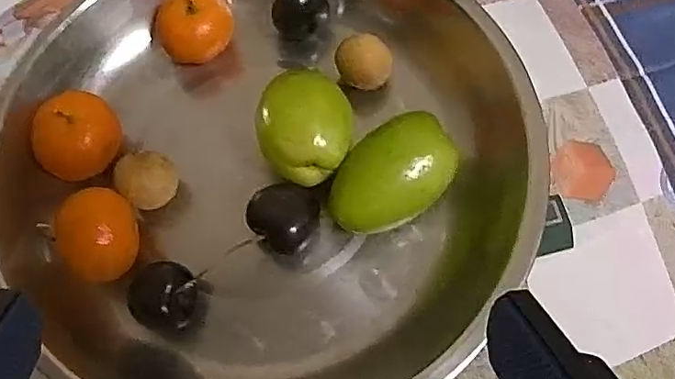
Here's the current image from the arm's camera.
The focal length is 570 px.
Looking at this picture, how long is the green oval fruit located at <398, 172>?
5.2 cm
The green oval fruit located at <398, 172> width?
3.5 cm
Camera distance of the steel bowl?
20.3 cm
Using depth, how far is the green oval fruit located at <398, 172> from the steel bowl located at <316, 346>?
7.2 cm
